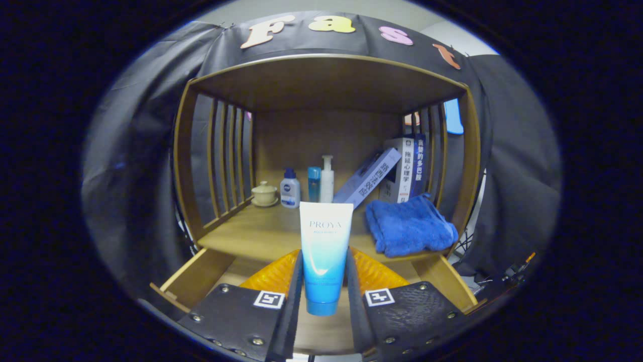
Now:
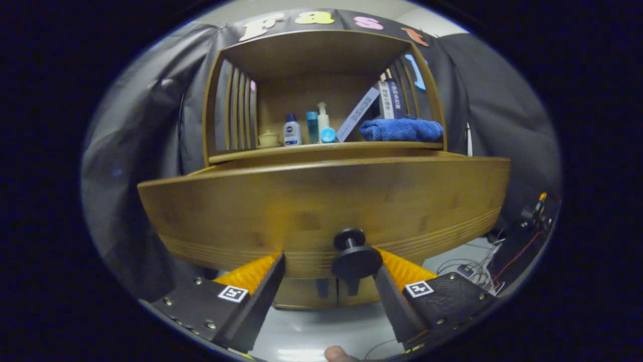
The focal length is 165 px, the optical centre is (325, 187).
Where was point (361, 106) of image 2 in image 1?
[374, 176]
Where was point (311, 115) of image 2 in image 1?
[313, 173]
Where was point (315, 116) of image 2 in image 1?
[318, 174]
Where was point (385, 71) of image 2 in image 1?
[412, 113]
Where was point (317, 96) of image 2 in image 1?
[324, 138]
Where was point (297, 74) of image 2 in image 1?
[302, 107]
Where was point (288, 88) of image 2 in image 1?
[290, 125]
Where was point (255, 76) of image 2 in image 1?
[249, 107]
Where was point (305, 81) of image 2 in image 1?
[312, 117]
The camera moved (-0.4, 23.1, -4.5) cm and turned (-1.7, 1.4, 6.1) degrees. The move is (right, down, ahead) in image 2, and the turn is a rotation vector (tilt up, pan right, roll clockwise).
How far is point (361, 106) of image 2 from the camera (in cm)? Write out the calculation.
In image 1: (374, 176)
Lens distortion: too large to triangulate
Estimated depth: about 44.1 cm
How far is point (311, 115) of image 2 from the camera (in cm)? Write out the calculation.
In image 1: (313, 173)
Lens distortion: too large to triangulate
Estimated depth: about 52.6 cm
